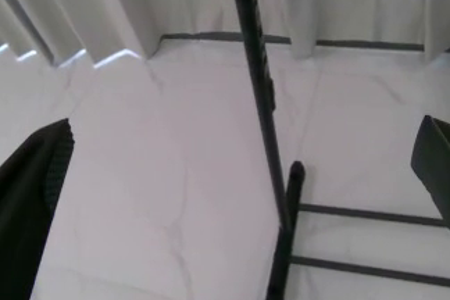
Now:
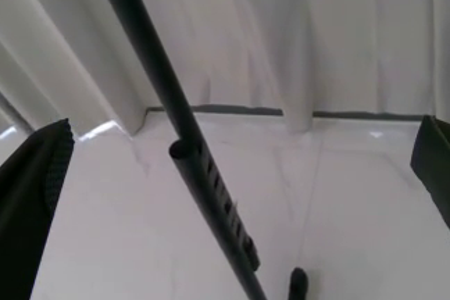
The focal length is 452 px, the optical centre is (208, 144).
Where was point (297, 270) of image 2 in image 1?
[297, 163]
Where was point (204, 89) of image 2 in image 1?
[217, 18]
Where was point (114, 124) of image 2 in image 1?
[129, 52]
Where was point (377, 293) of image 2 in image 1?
[365, 184]
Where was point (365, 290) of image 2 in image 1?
[355, 182]
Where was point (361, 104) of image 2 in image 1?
[359, 35]
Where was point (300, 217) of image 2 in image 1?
[300, 126]
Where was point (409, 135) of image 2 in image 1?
[399, 62]
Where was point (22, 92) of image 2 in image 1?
[49, 12]
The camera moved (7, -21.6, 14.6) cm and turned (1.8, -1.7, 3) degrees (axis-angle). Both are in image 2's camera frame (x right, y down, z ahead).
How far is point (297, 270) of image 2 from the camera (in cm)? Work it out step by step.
In image 1: (297, 163)
Lens distortion: small
Without the rotation = (297, 163) rotated by (-1.8, 1.7, -3) degrees = (312, 172)
Disparity in y = 172 − 270 = -98 px
Pixels from centre = 172 − 144 = 28 px
Depth = (focal length × move down − pixels from centre × move ahead) / disparity = (452 × (-21.6) − 28 × 14.6) / (-98) = (-9763.2 − 408.8) / (-98) = -10172 / (-98) = 103.8 cm
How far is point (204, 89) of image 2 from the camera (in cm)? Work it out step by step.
In image 1: (217, 18)
Lens distortion: small
Without the rotation = (217, 18) rotated by (-1.8, 1.7, -3) degrees = (224, 32)
Disparity in y = 32 − 89 = -57 px
Pixels from centre = 32 − 144 = -112 px
Depth = (focal length × move down − pixels from centre × move ahead) / disparity = (452 × (-21.6) − (-112) × 14.6) / (-57) = (-9763.2 − (-1635.2)) / (-57) = -8128 / (-57) = 142.6 cm
